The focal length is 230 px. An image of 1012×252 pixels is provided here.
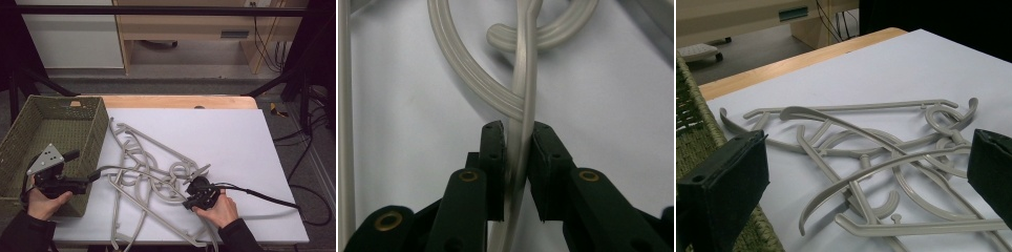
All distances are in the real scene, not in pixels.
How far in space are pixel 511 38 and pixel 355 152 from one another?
0.338 feet

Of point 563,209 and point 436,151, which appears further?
point 436,151

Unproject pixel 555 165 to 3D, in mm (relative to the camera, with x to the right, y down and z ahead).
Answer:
(15, 12, 71)

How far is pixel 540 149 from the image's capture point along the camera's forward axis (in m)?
0.078

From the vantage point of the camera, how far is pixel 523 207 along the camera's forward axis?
3.78 inches

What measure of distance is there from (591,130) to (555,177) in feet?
0.159

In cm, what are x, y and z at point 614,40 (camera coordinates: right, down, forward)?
(5.4, -4.3, 11.5)

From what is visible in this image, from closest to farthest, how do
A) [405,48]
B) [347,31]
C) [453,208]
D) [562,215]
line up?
[453,208] < [562,215] < [347,31] < [405,48]

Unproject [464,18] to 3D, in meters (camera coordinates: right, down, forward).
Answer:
(-0.023, -0.060, 0.125)

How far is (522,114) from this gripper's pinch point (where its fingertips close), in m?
0.028

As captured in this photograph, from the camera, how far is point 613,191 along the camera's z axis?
6.2cm

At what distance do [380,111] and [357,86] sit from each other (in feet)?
0.072

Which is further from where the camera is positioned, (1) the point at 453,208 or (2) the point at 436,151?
(2) the point at 436,151

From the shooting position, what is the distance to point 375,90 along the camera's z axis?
4.92 inches

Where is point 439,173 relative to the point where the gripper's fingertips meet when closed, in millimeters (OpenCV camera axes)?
(-38, 18, 2)

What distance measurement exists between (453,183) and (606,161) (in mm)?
75

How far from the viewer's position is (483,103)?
118mm

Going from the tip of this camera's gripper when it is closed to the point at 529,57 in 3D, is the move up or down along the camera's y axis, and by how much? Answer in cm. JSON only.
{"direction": "up", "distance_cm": 3.3}

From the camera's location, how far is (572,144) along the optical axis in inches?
4.36

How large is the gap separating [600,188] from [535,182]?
2.4 cm

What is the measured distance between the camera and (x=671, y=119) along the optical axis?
0.353ft

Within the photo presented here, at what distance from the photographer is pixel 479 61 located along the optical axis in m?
0.121

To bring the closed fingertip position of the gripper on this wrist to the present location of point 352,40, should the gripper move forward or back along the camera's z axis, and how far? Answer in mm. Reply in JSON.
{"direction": "forward", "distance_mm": 19}

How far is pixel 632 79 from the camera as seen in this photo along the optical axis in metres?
0.112

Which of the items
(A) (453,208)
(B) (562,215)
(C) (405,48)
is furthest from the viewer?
(C) (405,48)

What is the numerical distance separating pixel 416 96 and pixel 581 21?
0.088 metres

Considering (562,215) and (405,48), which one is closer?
(562,215)
